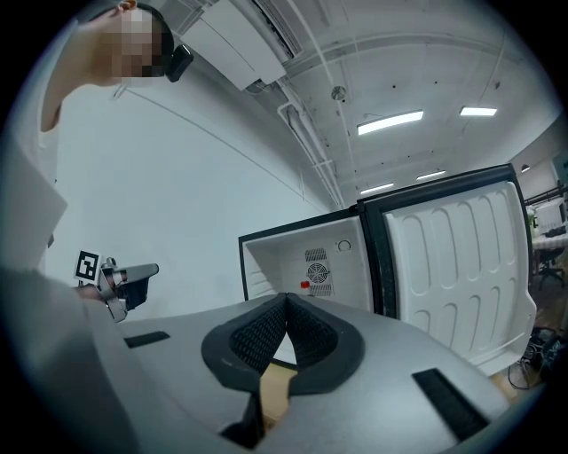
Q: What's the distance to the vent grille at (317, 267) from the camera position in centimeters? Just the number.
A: 52.2
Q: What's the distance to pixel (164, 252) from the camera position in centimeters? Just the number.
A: 52.4
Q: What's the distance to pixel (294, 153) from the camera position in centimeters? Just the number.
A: 255.0
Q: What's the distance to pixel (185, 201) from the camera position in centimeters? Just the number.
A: 66.3
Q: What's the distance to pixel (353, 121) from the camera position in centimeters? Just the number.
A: 214.8
